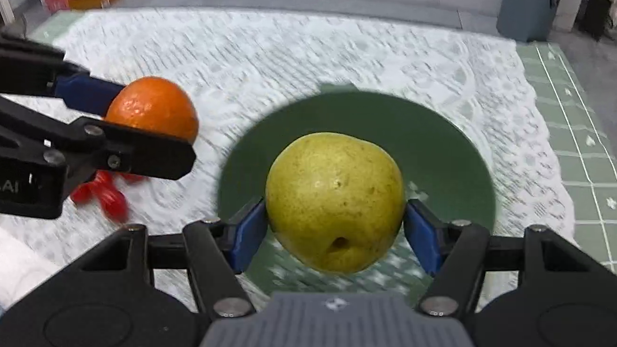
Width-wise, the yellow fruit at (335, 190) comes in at 0.055 m.
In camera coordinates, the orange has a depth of 0.141 m.
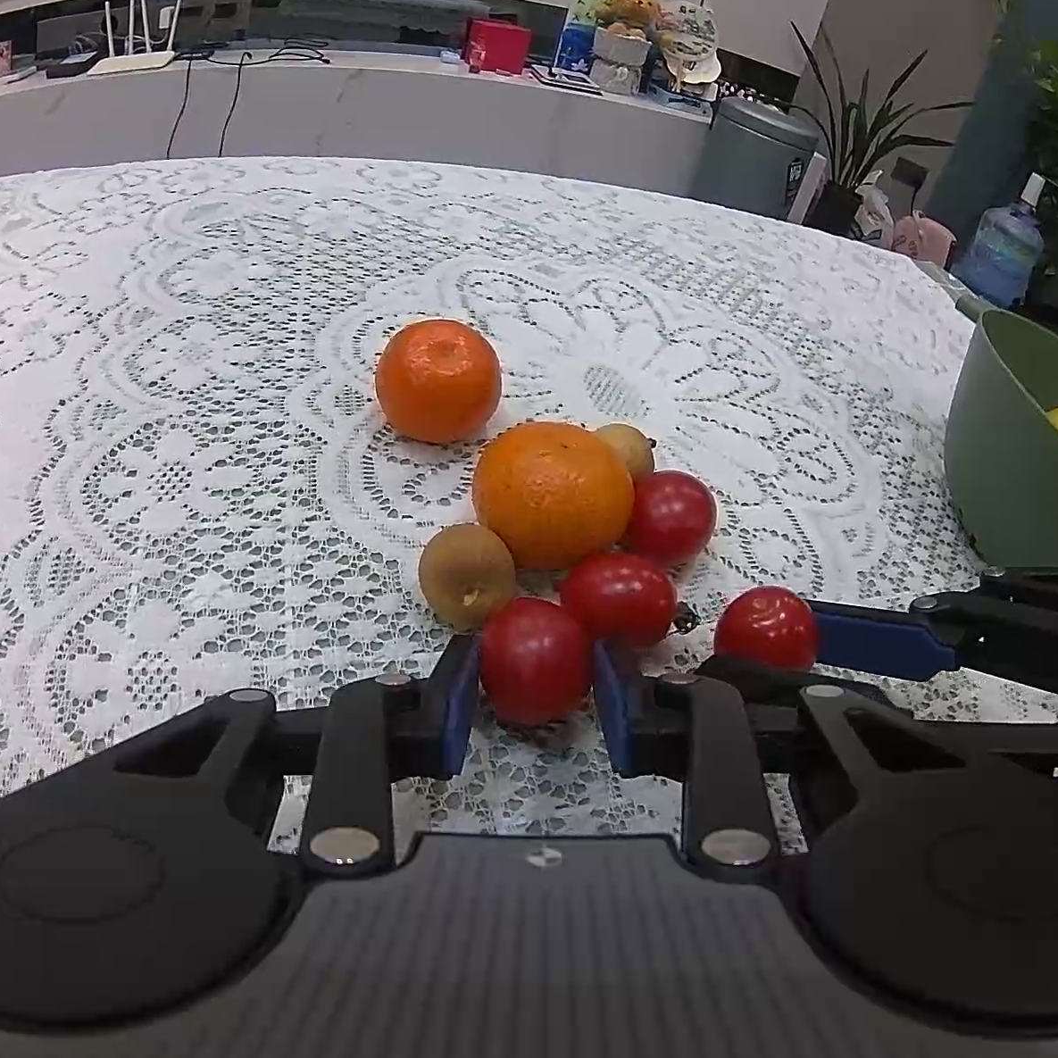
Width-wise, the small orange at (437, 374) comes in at 0.043 m.
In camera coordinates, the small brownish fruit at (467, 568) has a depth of 0.174 m.
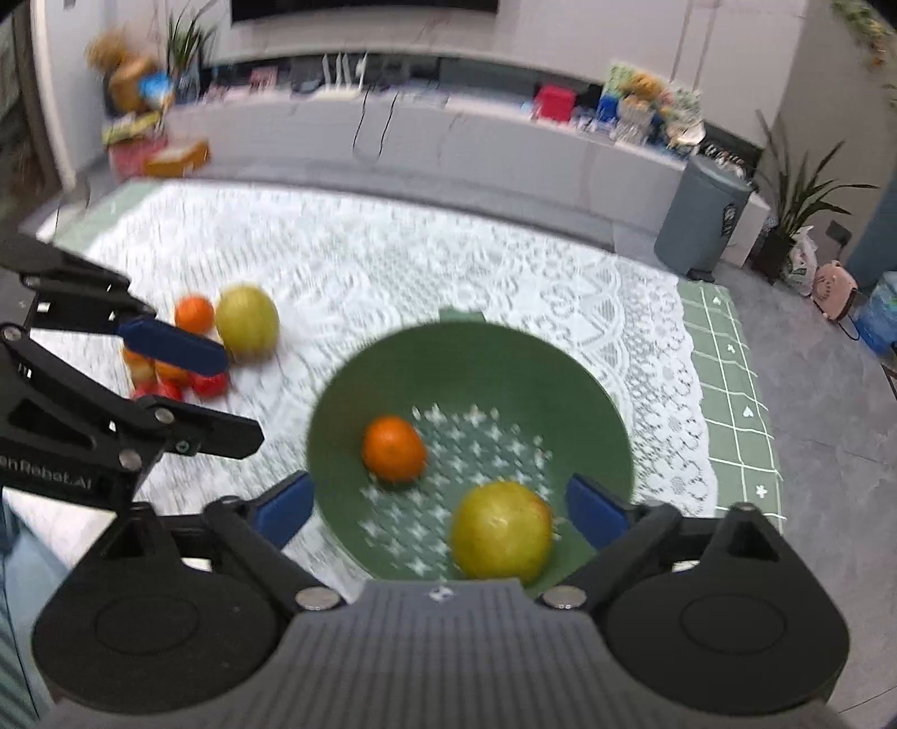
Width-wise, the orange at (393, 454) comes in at 0.043 m.
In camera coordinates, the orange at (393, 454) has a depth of 0.275 m.
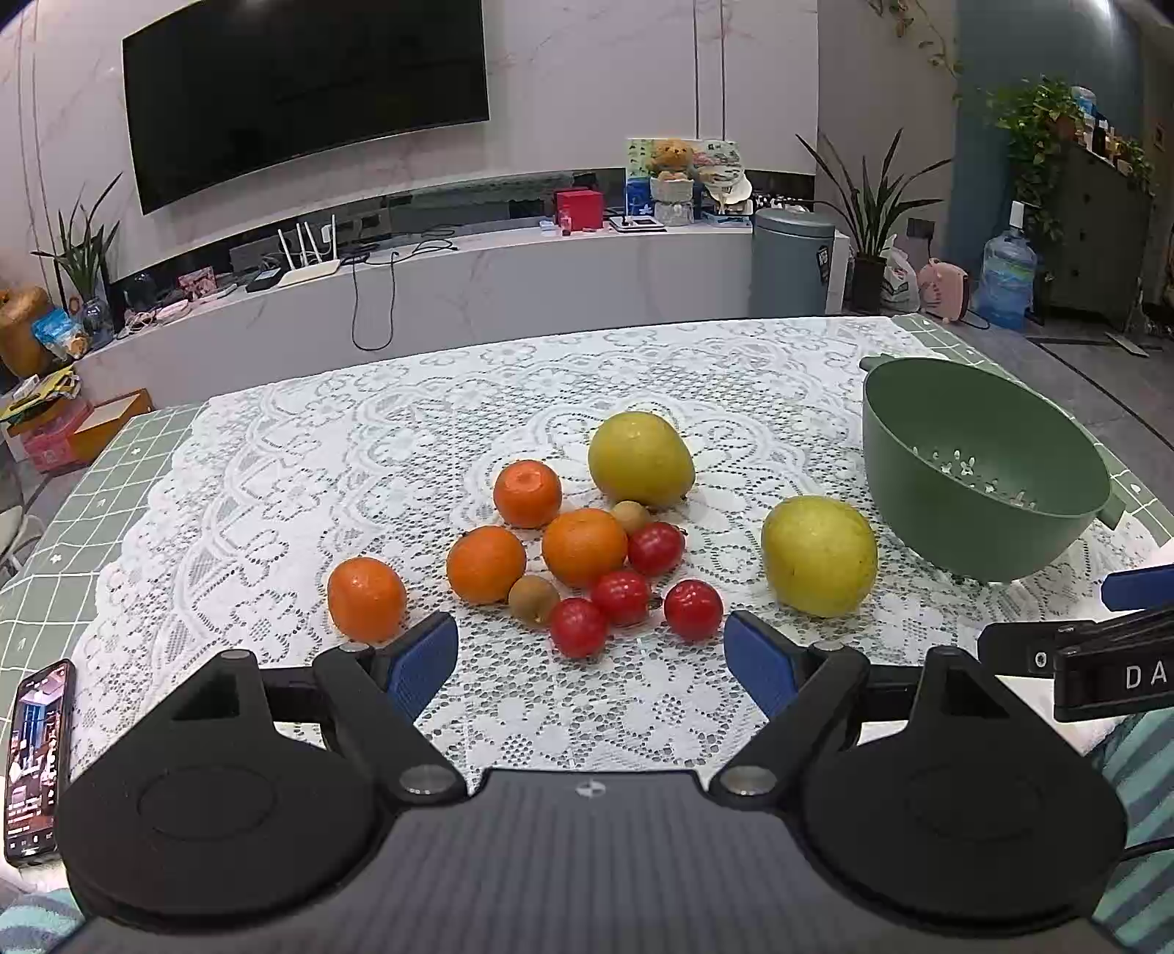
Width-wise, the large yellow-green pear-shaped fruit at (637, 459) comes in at 0.067 m.
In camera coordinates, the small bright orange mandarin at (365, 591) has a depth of 0.269 m.
